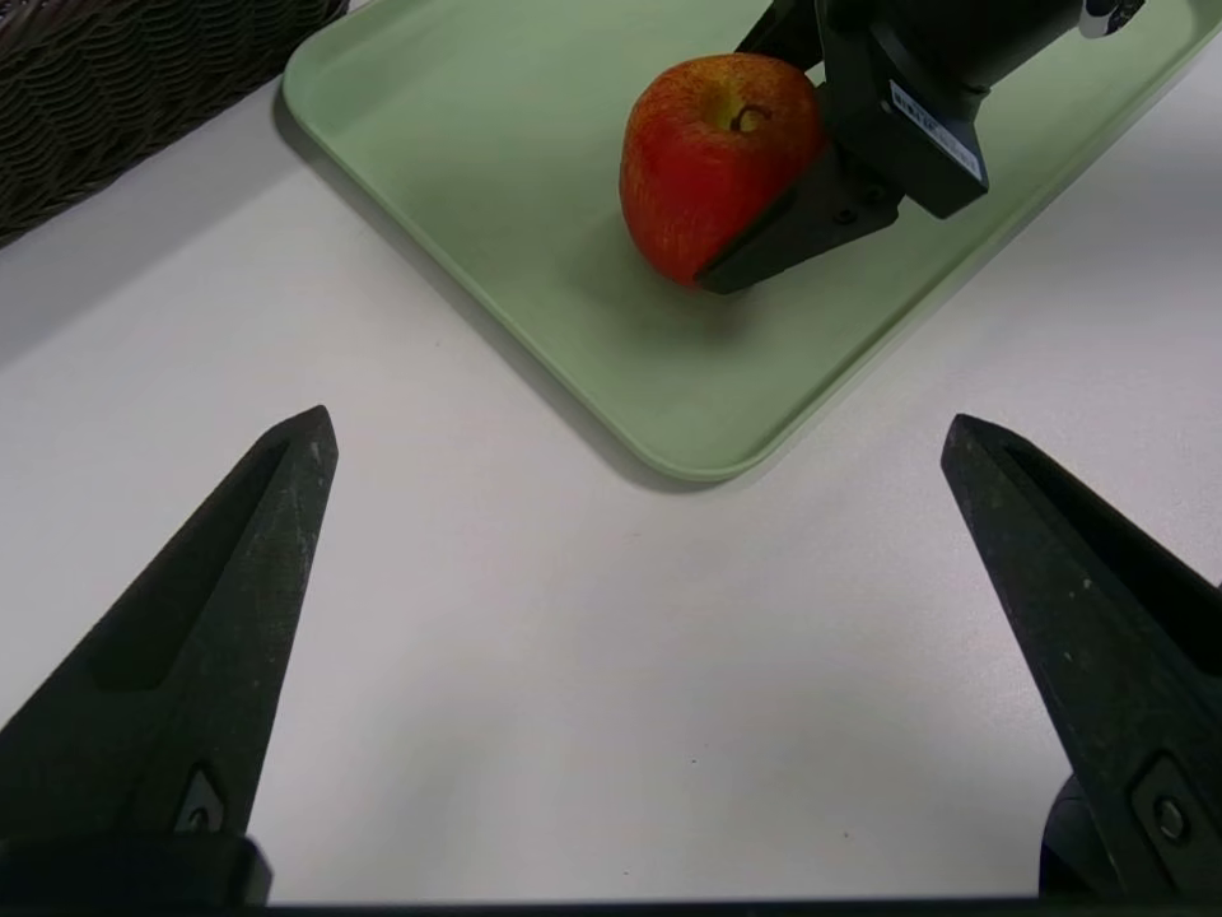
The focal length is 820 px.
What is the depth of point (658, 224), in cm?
28.7
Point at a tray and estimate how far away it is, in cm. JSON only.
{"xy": [463, 97], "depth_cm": 36.1}
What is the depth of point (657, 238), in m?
0.293
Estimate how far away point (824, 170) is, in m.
0.237
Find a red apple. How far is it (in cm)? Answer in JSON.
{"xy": [724, 131], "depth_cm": 27.0}
